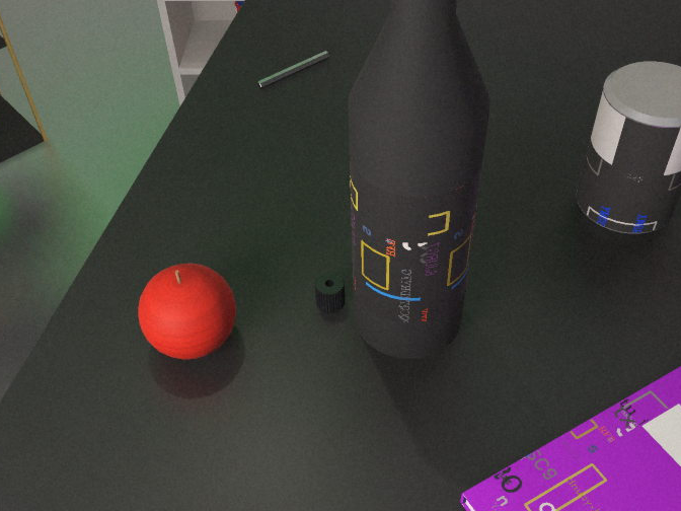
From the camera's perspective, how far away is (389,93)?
397 millimetres

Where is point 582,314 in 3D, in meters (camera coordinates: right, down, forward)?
(0.170, 0.042, 0.561)

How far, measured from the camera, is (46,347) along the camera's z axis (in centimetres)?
55.5

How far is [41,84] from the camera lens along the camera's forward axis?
2.02 metres

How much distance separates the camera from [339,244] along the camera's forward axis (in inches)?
24.15

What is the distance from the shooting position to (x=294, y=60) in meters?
0.78

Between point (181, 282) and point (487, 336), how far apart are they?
21.1cm

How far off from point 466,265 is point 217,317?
0.16 m

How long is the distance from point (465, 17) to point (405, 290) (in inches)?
17.37

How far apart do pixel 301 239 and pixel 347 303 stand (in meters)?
0.07

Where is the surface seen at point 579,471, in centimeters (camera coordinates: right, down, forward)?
(14.0, 12.7, 46.8)

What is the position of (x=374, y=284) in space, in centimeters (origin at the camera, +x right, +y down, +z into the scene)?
(2.1, 1.8, 49.6)

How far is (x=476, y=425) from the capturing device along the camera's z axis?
504 mm

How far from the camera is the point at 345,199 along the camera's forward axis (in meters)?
0.65

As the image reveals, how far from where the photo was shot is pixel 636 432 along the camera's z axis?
48.4cm

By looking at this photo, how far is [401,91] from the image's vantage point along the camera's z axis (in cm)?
39.4

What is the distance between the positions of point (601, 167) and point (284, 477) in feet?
1.04
